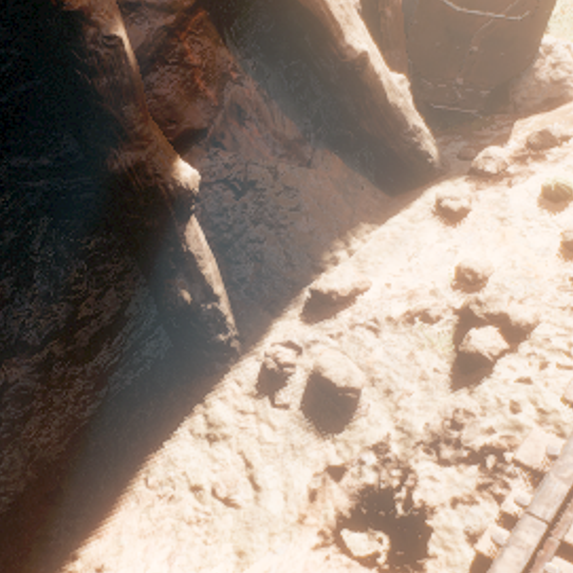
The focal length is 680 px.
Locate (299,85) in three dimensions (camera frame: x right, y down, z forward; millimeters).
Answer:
(64, -1314, 4315)

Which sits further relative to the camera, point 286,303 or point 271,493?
point 286,303

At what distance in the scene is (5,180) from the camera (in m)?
3.07

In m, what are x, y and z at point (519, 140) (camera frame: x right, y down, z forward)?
(1.65, -1.10, 5.14)

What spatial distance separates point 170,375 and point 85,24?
6.67 feet

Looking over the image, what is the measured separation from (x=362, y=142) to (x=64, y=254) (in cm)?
245

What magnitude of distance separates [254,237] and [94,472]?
5.20 ft

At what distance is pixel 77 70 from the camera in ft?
8.94

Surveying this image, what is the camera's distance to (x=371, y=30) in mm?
4937

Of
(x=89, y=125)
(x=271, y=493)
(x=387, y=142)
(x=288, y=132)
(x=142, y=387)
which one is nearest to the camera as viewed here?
(x=89, y=125)

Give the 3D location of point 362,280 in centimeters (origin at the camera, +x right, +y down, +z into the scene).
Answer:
(41, -6, 404)

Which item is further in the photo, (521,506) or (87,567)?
(87,567)

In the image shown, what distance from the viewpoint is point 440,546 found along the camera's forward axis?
2996 mm

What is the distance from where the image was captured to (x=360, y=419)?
3584 mm

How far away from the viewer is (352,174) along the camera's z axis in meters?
4.57

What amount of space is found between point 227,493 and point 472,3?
12.7 feet

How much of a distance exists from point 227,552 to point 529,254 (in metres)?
2.31

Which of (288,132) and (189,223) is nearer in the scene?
(189,223)

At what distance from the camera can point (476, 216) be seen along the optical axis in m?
4.36

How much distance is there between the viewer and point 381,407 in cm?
361

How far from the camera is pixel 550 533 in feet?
9.35

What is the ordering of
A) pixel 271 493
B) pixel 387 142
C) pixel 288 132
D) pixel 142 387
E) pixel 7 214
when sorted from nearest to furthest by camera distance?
pixel 7 214
pixel 271 493
pixel 142 387
pixel 288 132
pixel 387 142

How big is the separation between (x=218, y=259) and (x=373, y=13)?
2.24m
